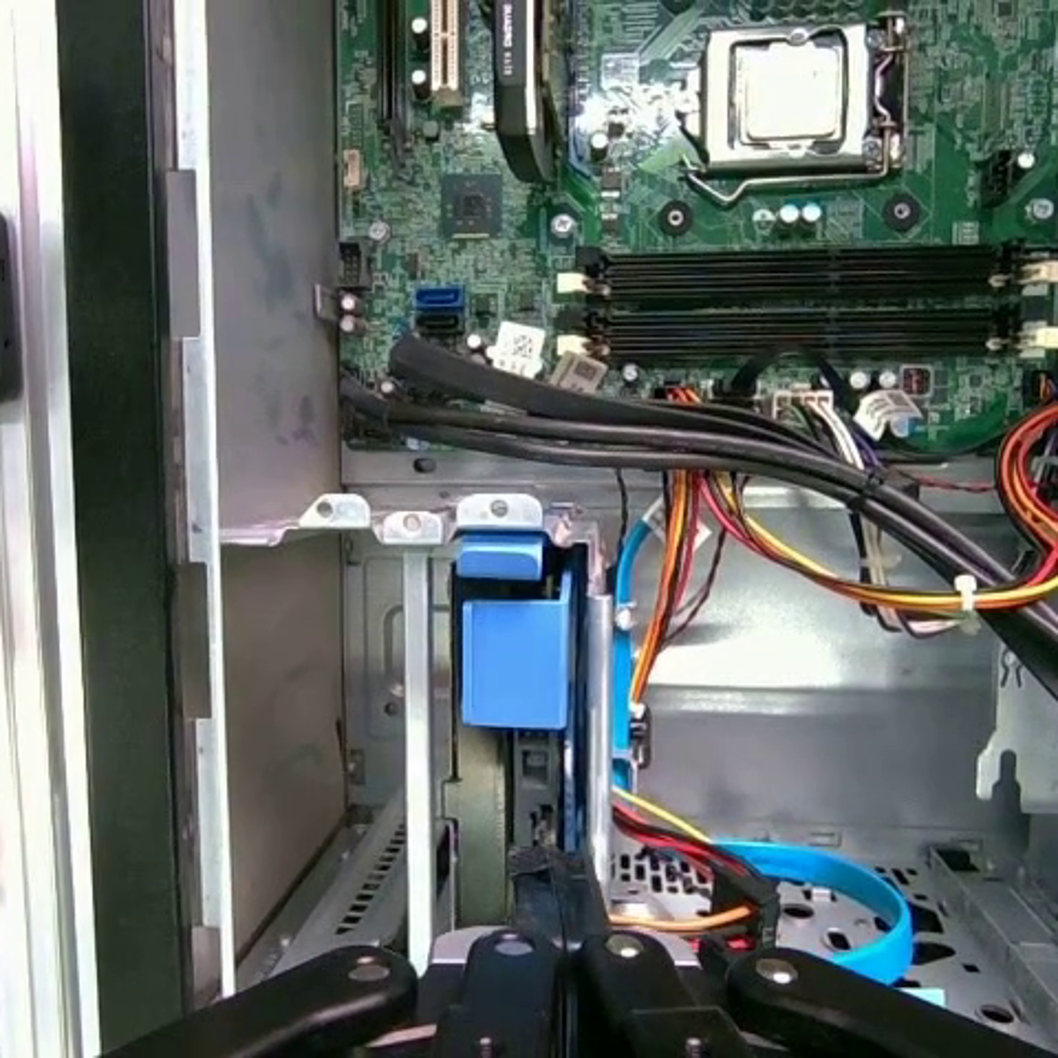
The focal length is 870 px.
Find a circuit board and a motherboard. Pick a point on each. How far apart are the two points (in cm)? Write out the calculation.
Circuit board: pixel (986, 56), depth ≈ 28.5 cm
Motherboard: pixel (741, 199), depth ≈ 29.7 cm
Offset in the image plane ≈ 8.9 cm
Depth offset = 29.7 - 28.5 = 1.2 cm
Total distance = √(offset in the image plane² + depth offset²) = √(8.9² + 1.2²) = 9.0 cm
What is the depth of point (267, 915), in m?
0.24
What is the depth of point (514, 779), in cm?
18.5
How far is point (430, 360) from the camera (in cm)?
25.3
